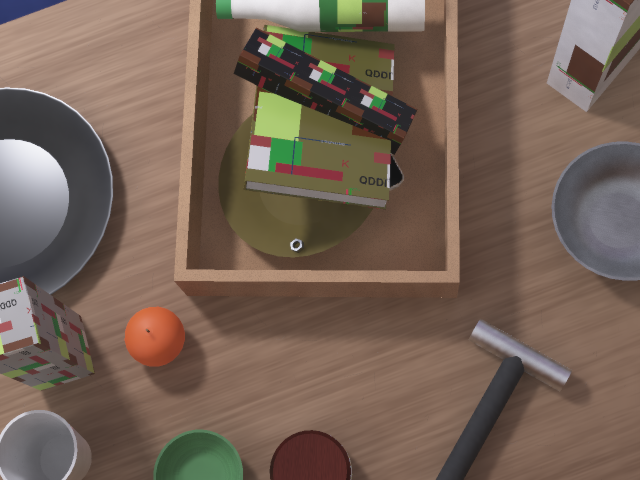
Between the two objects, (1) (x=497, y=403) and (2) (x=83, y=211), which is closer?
(1) (x=497, y=403)

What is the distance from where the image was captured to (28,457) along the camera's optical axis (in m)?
1.214

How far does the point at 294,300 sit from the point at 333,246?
0.245 ft

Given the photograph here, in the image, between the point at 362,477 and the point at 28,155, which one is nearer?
the point at 362,477

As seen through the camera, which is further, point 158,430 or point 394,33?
point 394,33

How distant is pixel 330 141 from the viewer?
121.0 centimetres

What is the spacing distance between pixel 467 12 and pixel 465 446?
506 mm

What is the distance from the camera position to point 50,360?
1148 mm

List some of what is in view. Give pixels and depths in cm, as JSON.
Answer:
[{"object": "book", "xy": [320, 140], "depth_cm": 120.9}, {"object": "box", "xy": [323, 87], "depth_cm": 121.3}]

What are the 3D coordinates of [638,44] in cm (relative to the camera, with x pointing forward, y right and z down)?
(127.9, 35.6, -21.9)

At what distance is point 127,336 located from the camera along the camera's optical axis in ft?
4.009

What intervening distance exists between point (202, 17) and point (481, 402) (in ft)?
1.741

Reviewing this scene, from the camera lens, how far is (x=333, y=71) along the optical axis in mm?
1227

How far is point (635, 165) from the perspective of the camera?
1.259 meters

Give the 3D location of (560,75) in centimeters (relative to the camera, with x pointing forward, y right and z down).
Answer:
(126.8, 26.7, -18.3)

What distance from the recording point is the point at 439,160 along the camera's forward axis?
1295 millimetres

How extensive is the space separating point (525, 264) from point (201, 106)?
1.326 feet

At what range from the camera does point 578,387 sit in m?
1.221
